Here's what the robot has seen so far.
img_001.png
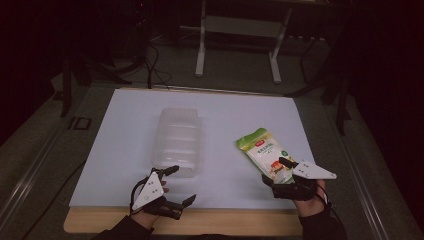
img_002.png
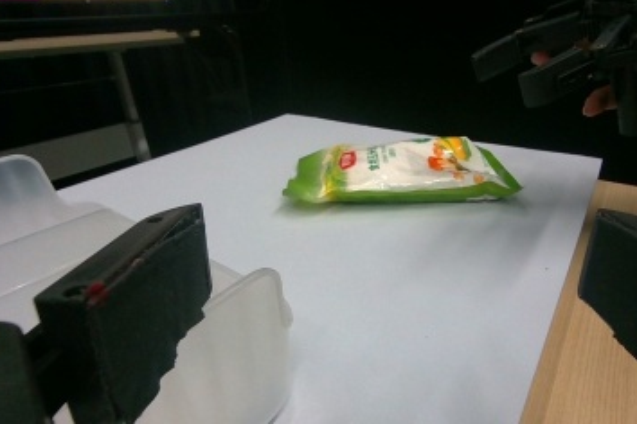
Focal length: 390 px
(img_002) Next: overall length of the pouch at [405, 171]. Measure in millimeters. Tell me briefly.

It's about 215mm long.

